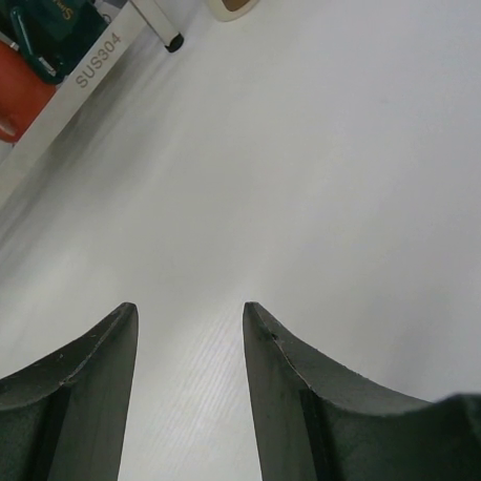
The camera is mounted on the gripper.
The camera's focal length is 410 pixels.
The side of the gripper that the orange mug at pixel (0, 89) is on is the left.
The axial distance from the jaws to the orange mug at pixel (0, 89) is 32 centimeters.
